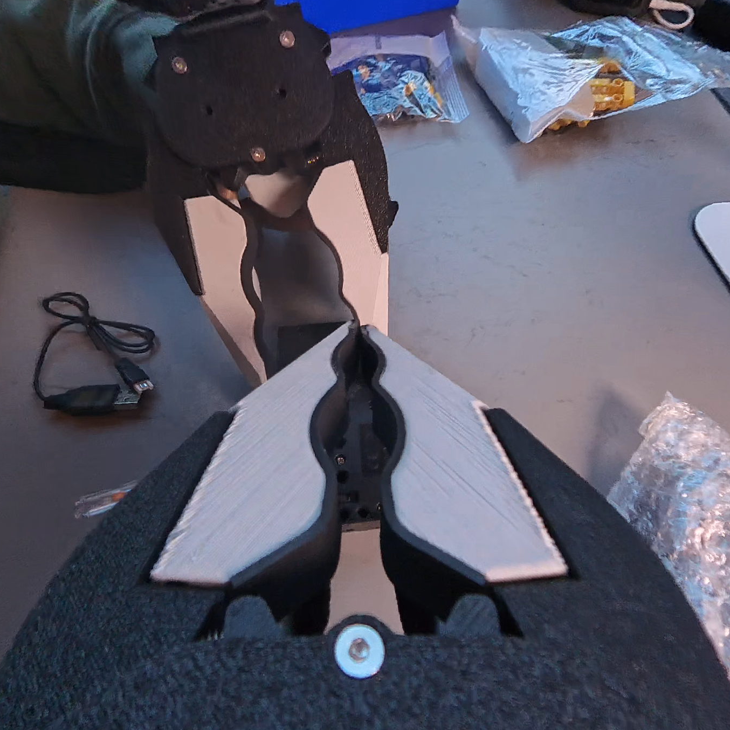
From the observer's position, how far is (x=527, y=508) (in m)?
0.07

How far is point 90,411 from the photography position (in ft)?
0.73

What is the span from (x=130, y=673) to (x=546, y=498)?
0.215ft

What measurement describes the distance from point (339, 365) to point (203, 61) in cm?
14.6

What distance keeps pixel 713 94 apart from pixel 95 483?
22.03 inches

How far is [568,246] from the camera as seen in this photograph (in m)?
0.30

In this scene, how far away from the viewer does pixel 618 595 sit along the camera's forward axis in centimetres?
6.1

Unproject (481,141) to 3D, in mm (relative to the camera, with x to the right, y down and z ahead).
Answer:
(94, -179, 351)

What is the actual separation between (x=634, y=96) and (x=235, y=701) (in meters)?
0.44

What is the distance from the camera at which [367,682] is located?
2.01 inches

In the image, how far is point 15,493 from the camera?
211mm

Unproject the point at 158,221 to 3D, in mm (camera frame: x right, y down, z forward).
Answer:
(-89, -62, 190)

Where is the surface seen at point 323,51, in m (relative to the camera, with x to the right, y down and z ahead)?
(-0.017, -0.126, 0.177)

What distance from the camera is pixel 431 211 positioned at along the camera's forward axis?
1.022ft

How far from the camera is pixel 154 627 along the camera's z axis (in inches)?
2.24

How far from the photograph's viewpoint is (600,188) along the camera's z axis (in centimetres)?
32.6
